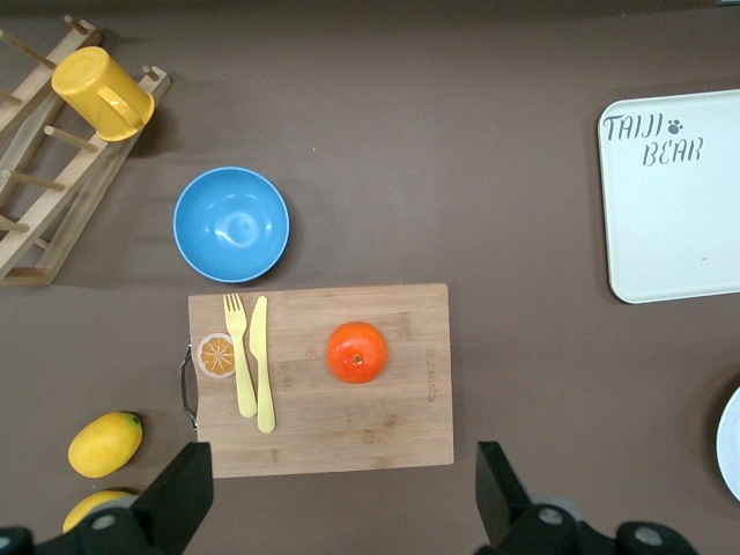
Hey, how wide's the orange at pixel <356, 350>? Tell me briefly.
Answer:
Roughly 2.8 inches.
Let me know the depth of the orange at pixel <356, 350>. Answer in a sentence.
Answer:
The orange at pixel <356, 350> sits about 20.6 inches away.
